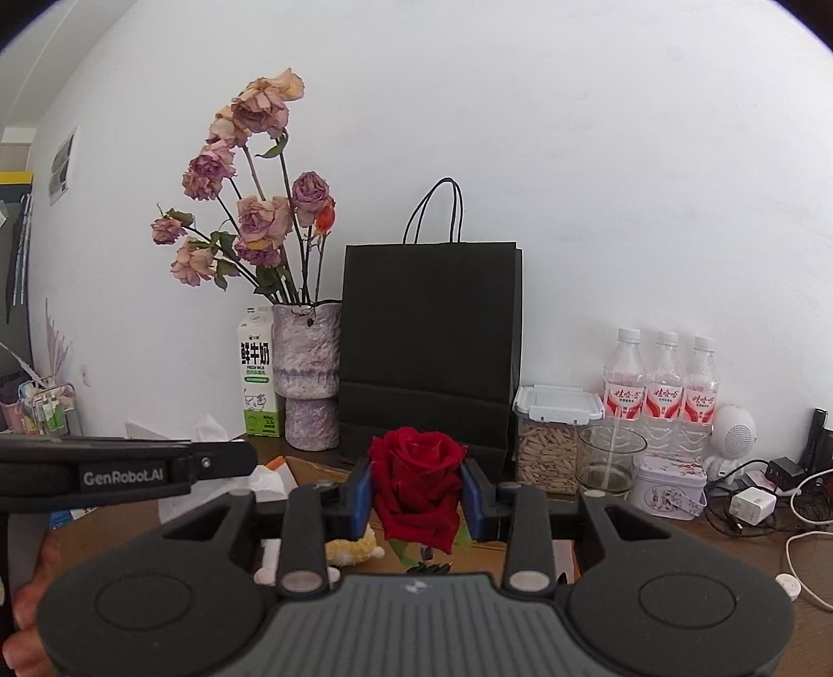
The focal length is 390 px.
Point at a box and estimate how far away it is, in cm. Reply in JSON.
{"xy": [261, 412], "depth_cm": 66.3}
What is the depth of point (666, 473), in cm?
40.7
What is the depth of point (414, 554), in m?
0.372
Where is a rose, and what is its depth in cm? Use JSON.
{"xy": [415, 466], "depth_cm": 12.1}
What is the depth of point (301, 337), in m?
0.567
